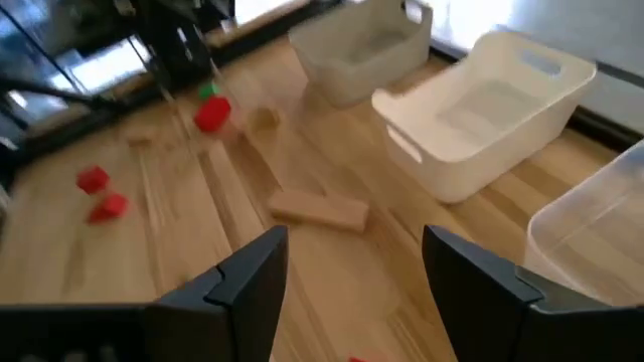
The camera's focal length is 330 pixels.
The camera sees the green block seen at (x=208, y=91) at a depth of 0.591 meters.
The red block seen at (x=213, y=114) is roughly 0.044 meters across.
The actual distance between the red block seen at (x=213, y=114) and the plain tan block seen at (x=336, y=211) is close to 0.291 meters.
The actual length of the red block seen at (x=213, y=114) is close to 0.064 meters.
